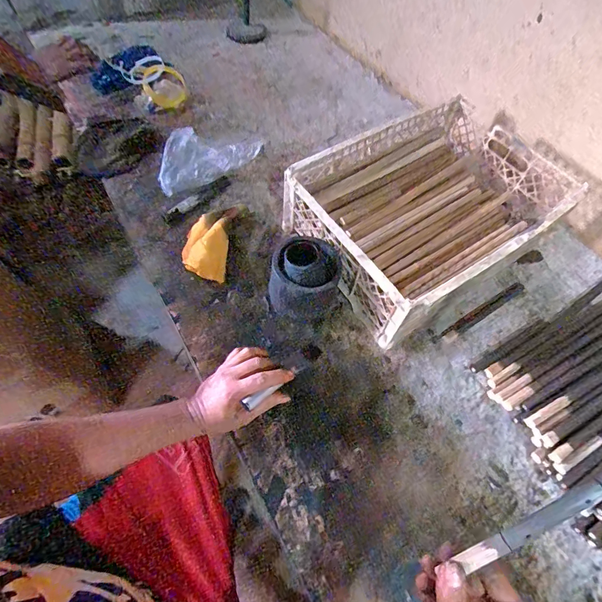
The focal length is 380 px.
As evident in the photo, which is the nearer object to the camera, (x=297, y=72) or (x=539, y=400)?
(x=539, y=400)

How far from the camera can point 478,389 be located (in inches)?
22.71

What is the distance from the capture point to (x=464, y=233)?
0.661 meters

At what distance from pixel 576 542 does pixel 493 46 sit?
33.47 inches

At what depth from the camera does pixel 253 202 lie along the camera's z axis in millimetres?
783

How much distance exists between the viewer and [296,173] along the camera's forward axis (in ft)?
1.996

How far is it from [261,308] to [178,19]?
2.877 ft

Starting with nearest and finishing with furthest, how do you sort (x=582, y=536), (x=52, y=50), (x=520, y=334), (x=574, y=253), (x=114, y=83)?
(x=582, y=536) < (x=520, y=334) < (x=574, y=253) < (x=114, y=83) < (x=52, y=50)

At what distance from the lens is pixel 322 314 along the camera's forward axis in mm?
625

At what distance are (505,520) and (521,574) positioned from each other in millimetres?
58

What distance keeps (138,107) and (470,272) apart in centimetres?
77.1

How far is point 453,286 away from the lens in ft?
1.683

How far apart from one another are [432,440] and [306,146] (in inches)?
25.55

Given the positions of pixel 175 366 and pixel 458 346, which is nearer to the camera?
pixel 458 346

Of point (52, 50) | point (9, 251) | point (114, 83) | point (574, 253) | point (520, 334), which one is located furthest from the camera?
point (52, 50)

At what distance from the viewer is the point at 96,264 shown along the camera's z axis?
0.646m

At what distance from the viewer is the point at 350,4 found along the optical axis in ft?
3.453

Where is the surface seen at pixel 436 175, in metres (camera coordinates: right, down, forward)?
(0.247, -0.229, 0.693)

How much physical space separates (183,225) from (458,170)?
20.40 inches

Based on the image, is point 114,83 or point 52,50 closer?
point 114,83

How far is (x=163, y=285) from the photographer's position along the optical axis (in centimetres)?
63.5

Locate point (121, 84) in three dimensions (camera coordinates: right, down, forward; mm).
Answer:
(-411, -495, 869)

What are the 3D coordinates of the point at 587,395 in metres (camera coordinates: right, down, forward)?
(0.407, 0.134, 0.540)
